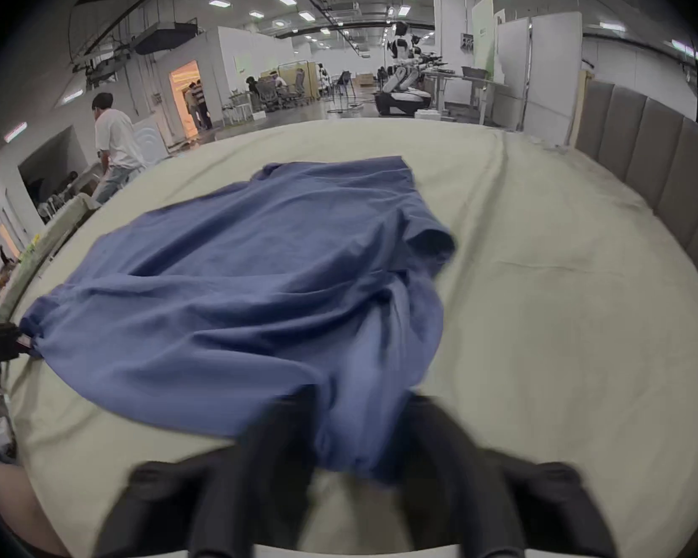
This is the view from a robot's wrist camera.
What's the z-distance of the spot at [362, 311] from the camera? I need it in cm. 12.8
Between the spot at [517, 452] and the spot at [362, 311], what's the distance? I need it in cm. 11.9
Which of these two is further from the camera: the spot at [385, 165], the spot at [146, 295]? spot at [385, 165]
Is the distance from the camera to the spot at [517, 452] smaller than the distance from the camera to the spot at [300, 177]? yes
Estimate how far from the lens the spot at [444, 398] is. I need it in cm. 11.3
